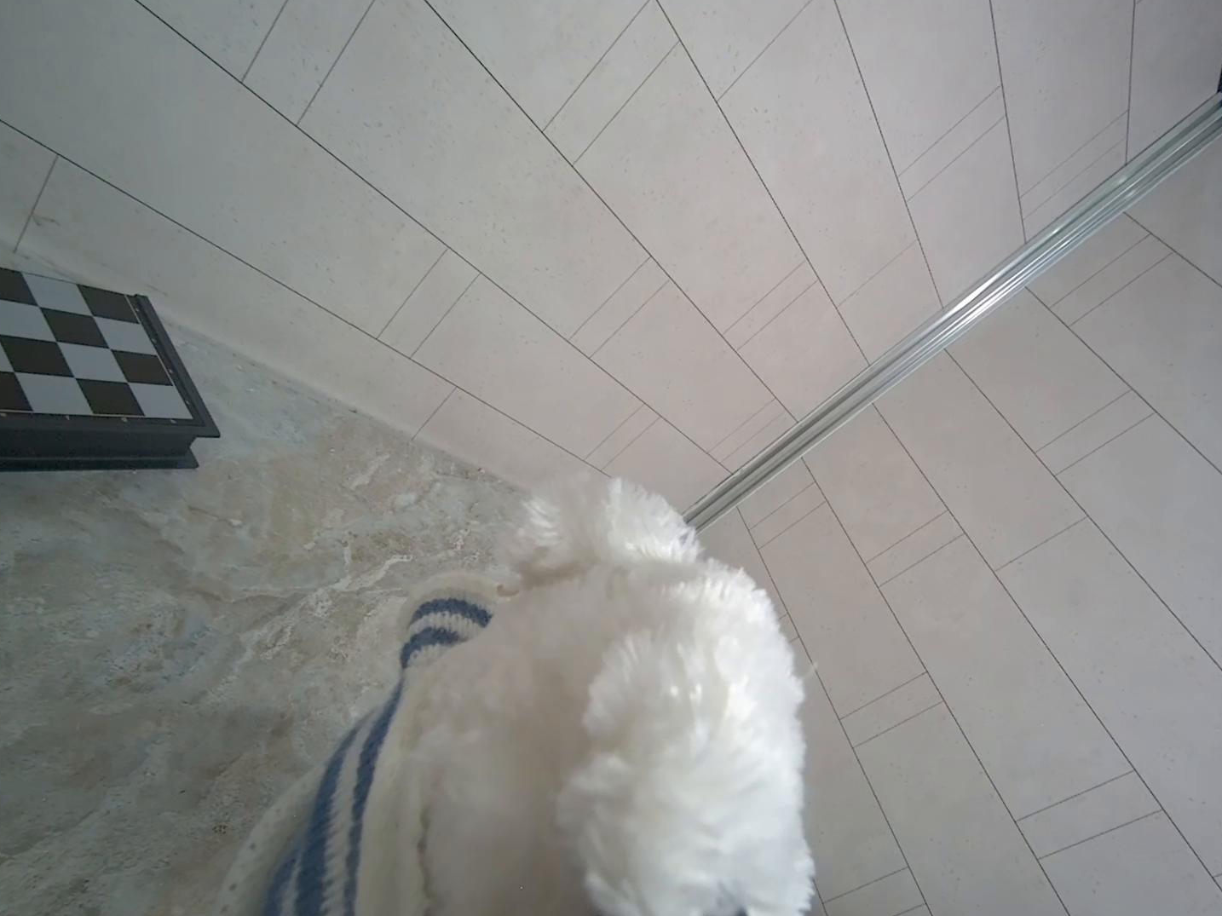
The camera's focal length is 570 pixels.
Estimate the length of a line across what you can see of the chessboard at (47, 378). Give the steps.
Physical span ≈ 12.9 cm
Opposite edges: (47, 277), (47, 468)
Span in pixels = 468 - 277 = 191 px
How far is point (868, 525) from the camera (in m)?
0.836
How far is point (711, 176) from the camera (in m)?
0.586
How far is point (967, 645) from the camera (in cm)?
72.3
